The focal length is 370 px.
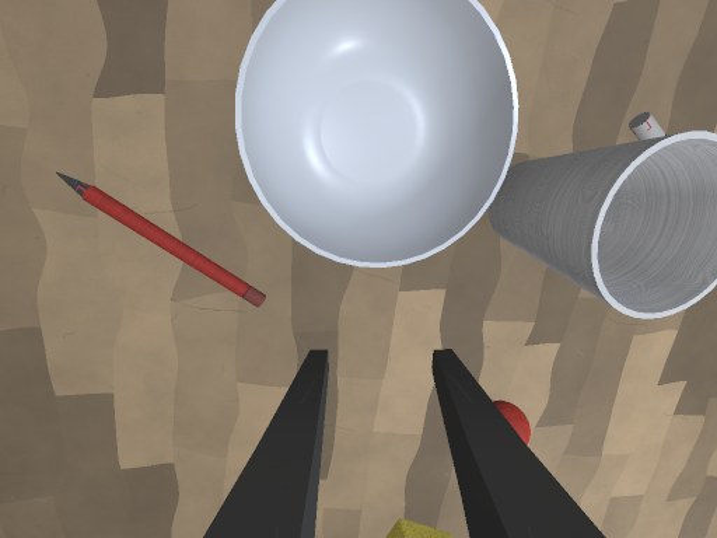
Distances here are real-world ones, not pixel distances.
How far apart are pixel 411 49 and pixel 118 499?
37.9cm

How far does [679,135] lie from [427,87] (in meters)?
0.134

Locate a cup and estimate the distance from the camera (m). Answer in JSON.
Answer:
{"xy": [637, 227], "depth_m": 0.230}

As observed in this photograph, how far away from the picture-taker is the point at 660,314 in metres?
0.187

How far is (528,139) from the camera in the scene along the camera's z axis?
0.878ft

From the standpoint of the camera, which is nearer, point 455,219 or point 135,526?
point 455,219

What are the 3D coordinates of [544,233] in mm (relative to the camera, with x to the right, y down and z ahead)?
(102, -20, 206)

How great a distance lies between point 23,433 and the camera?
257mm

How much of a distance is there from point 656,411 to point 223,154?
1.502ft

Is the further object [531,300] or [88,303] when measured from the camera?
[531,300]

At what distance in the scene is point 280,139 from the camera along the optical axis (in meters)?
0.222

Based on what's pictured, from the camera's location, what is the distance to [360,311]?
280 mm

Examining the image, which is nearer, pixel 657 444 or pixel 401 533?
pixel 401 533

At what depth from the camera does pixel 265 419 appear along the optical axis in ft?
0.953

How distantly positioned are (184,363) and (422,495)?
24.3 cm

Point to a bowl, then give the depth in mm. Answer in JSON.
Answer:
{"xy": [376, 123], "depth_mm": 241}

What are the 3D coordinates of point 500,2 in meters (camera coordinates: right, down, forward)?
(0.090, -0.170, 0.238)

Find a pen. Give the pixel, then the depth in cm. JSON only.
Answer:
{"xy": [164, 240], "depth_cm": 23.0}

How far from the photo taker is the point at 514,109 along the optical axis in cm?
21.1

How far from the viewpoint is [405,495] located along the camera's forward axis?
34.0 cm
